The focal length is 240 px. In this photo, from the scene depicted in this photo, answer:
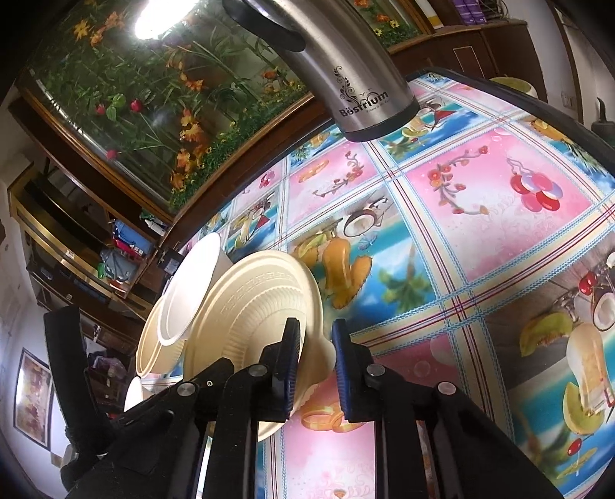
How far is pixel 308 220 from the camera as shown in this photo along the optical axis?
26.3 cm

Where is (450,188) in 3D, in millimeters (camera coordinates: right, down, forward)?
(111, -62, 162)

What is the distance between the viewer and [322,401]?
0.139 meters

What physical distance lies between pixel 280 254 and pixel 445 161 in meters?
0.169

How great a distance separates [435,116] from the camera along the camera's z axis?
0.732 feet

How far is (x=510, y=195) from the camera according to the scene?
0.122m

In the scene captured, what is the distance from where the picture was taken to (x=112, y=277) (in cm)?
139.1

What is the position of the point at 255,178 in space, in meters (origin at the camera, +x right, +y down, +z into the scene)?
(-0.127, -0.186, 0.476)

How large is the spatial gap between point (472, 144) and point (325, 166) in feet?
0.655

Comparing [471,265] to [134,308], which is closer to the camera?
[471,265]

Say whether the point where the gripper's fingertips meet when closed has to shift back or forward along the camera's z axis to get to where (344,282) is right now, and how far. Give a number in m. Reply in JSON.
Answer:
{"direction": "forward", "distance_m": 0.055}

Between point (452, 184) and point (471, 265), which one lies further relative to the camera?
point (452, 184)

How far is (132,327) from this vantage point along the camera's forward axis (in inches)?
117.06

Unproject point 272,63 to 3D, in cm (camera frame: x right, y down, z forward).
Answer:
(-19.4, -93.2, 79.2)

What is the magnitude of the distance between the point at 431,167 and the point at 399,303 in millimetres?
133

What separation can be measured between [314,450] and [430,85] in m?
0.480

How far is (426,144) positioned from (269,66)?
1.044 meters

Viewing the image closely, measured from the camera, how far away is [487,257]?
0.118 meters

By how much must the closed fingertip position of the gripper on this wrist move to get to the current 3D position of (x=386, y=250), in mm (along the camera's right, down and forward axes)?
(54, -47, 45)

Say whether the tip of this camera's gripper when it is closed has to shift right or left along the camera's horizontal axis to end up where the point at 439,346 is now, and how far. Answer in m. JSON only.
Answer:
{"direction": "right", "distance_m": 0.069}

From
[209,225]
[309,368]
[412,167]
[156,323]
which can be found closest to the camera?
[309,368]

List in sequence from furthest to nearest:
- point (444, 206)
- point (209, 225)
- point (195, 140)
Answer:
1. point (195, 140)
2. point (209, 225)
3. point (444, 206)

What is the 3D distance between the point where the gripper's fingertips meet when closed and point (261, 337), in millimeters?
95

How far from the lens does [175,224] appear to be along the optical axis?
130.0cm

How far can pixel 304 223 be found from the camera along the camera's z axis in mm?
265

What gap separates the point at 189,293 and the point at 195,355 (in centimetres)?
15.0

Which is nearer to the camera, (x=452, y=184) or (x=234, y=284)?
(x=452, y=184)
